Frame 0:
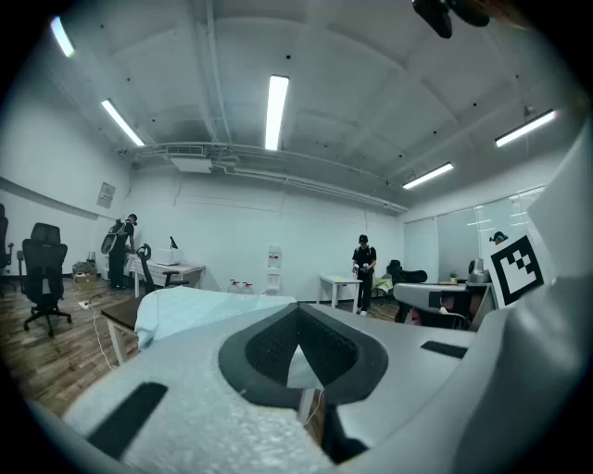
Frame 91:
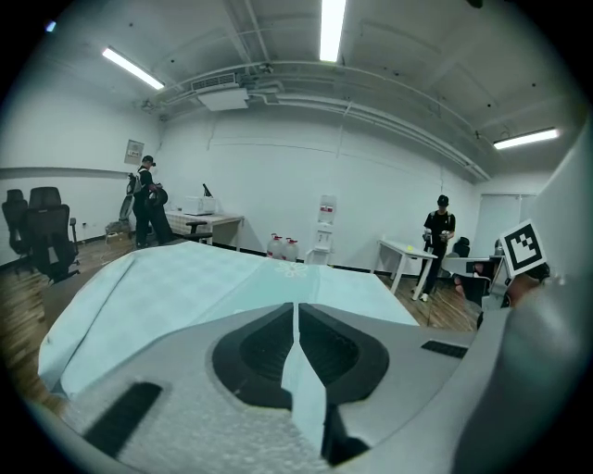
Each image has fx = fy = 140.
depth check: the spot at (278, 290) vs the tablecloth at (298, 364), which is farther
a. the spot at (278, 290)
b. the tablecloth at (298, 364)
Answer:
a.
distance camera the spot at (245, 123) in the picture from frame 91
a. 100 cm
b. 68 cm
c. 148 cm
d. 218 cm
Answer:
d.
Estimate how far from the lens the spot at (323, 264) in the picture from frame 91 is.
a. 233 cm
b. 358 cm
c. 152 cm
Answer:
a.
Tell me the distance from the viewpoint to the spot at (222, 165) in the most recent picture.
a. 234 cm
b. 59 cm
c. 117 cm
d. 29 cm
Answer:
a.
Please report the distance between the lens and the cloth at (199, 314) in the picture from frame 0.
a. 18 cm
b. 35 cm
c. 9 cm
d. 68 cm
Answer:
d.
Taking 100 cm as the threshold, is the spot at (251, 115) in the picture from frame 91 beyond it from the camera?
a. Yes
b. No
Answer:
a.
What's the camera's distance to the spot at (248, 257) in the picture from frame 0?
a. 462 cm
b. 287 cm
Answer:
b.
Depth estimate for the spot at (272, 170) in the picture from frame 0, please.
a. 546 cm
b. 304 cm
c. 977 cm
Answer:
b.
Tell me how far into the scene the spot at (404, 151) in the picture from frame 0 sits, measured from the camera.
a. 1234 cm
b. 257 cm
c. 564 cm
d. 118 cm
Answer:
b.
